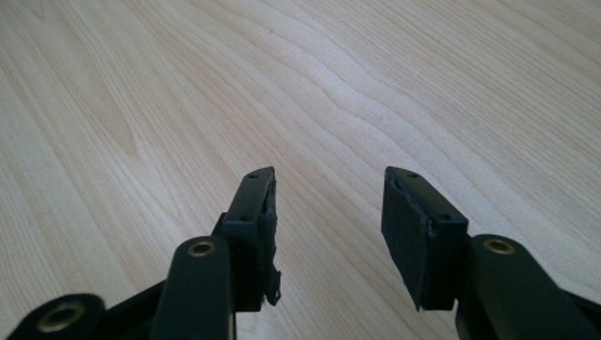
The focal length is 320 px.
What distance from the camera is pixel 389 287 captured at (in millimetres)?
150

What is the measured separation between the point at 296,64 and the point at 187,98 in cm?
6.9

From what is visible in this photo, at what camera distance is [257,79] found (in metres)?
0.195

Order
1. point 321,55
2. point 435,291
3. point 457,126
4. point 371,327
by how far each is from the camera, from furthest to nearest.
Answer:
point 321,55 > point 457,126 > point 371,327 > point 435,291

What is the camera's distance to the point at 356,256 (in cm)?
15.6

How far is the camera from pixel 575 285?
0.465 feet

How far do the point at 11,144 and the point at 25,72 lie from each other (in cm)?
5.4

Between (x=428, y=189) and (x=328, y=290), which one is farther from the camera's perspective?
(x=328, y=290)

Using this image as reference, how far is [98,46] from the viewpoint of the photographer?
21.9 cm

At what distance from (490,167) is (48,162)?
251 millimetres

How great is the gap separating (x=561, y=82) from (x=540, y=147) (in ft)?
0.136

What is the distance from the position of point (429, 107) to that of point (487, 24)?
2.61 inches

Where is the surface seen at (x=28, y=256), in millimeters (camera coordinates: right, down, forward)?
(-149, 47, 176)

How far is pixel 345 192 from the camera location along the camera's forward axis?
167 mm

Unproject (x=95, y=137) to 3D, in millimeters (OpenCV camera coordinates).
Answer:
(-125, -20, 196)

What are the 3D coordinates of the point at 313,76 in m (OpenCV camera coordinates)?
(0.008, -0.055, 0.192)

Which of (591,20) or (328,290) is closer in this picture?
(328,290)

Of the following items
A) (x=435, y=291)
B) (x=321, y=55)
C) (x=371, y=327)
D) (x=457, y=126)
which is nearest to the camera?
(x=435, y=291)

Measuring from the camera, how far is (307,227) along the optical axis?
16.3 cm

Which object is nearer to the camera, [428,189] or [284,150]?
[428,189]

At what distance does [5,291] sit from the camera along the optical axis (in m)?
0.172

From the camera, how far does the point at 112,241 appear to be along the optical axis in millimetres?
173

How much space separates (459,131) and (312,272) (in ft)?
0.348
